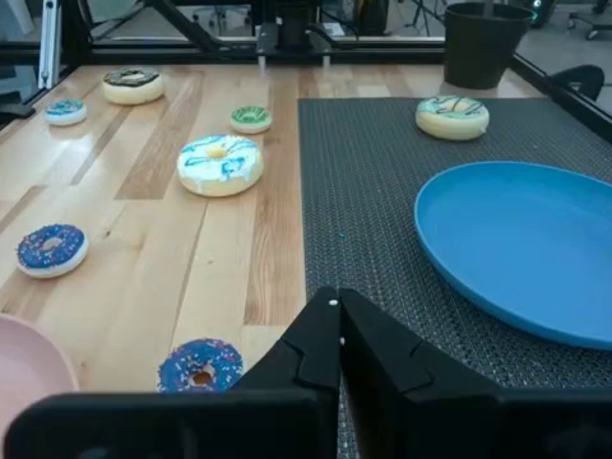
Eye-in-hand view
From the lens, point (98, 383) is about 23.7 centimetres away.
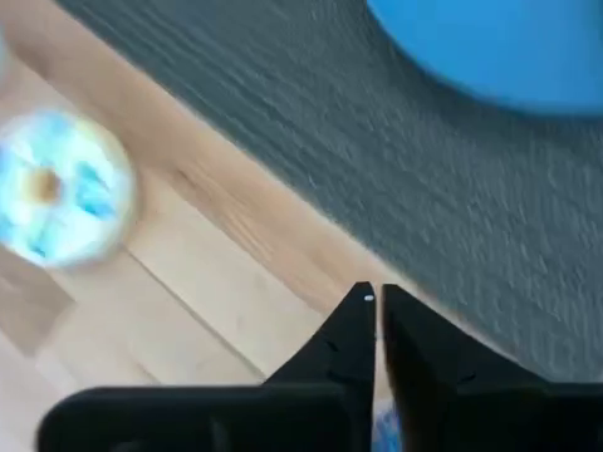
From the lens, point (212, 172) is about 23.5 centimetres away.
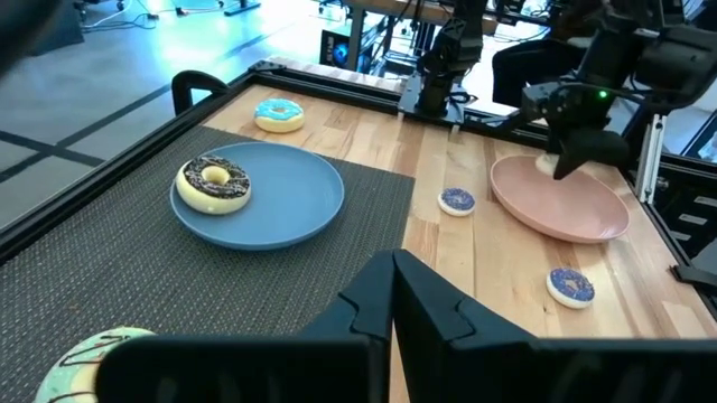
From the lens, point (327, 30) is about 270.5 centimetres away.
